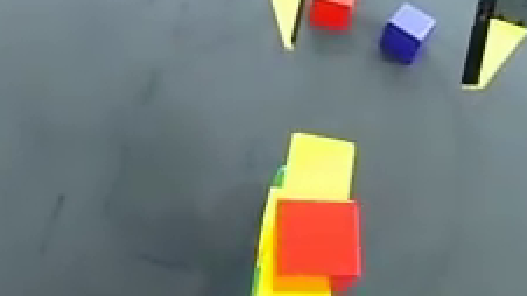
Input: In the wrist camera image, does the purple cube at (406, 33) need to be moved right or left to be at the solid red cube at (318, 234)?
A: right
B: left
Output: B
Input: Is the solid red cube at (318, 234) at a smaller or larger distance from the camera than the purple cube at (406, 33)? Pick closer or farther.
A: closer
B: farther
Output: A
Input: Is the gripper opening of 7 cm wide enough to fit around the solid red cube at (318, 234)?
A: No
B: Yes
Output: B
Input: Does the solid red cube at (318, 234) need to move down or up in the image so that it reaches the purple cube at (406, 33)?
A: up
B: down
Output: A
